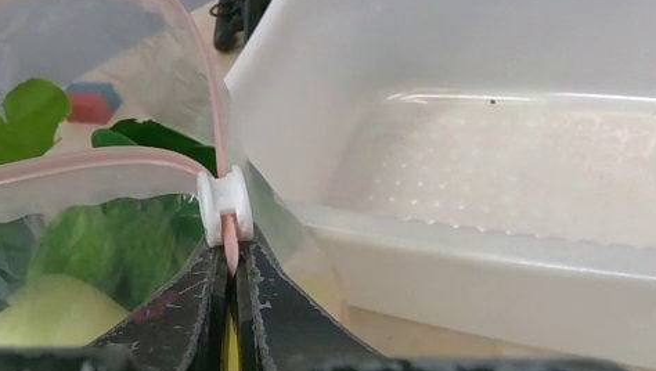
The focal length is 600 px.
depth of the point at (386,194) relative to the spot @ (10,175), how much more ~36.2 centimetres
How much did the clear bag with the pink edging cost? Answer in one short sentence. The photo can't show what the bag cost.
Say how far the spot @ (10,175) is from the point at (558,227). ~38.4 centimetres
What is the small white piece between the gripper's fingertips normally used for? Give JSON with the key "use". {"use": "sliding along the bag's edge to open or close it"}
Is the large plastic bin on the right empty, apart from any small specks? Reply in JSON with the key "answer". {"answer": "yes"}
Determine whether the point at (558,227) is located at a distance greater than 30 centimetres from the camera. Write 1 for yes and 0 for no. 1
Check whether the distance from the camera to the point at (395,56) exceeds 100 centimetres. Write 1 for yes and 0 for no. 0
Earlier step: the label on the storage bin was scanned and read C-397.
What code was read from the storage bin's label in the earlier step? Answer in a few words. C-397
